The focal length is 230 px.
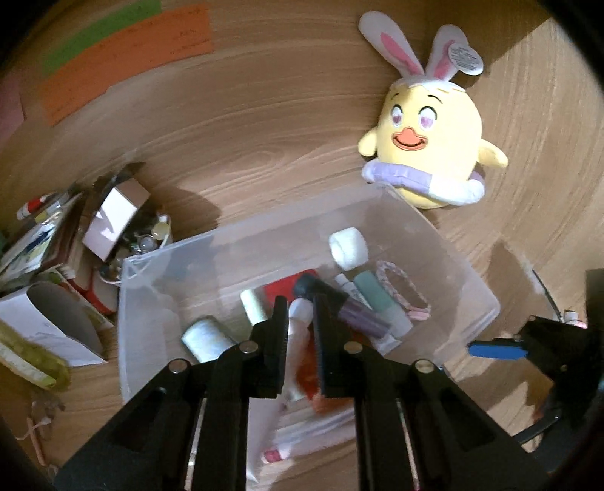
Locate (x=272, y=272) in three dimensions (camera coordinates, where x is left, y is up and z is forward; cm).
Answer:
(3.1, -2.9, 24.0)

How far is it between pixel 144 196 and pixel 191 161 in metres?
0.070

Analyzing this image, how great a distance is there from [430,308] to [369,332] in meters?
0.083

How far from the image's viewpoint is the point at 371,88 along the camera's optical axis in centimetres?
27.0

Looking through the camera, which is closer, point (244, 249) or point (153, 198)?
point (244, 249)

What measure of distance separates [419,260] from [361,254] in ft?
0.190

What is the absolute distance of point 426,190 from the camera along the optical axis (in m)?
0.220

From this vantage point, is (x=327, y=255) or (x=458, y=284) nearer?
(x=458, y=284)

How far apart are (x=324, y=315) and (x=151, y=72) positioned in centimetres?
26.6

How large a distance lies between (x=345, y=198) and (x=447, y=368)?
189mm

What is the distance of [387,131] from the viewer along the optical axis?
0.852 ft

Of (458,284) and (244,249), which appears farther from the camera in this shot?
(244,249)

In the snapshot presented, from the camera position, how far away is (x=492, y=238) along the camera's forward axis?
25.6 cm

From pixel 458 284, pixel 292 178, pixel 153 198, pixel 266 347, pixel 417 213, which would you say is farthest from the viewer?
pixel 292 178

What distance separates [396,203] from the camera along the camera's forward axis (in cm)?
20.7

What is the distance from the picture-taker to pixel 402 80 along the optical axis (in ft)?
0.736

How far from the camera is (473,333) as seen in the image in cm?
11.1

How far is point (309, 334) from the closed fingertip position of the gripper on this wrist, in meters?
0.038

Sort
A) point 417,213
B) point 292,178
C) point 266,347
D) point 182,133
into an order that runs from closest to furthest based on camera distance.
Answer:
1. point 266,347
2. point 417,213
3. point 182,133
4. point 292,178

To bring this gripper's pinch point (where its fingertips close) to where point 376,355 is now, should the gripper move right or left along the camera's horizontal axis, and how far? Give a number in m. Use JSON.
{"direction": "right", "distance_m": 0.027}

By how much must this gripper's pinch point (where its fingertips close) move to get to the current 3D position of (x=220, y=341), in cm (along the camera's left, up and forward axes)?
(5.6, -3.2, 1.4)

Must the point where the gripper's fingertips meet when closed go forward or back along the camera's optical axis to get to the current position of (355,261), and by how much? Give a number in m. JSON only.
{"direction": "forward", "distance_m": 0.084}

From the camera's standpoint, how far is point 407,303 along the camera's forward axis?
19.1cm

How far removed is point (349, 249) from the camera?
0.211m

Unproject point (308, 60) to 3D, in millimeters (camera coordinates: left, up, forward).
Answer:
(-8, 220, 213)

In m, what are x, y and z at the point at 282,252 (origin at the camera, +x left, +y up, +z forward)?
(0.019, -0.007, 0.227)

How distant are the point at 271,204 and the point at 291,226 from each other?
0.140m
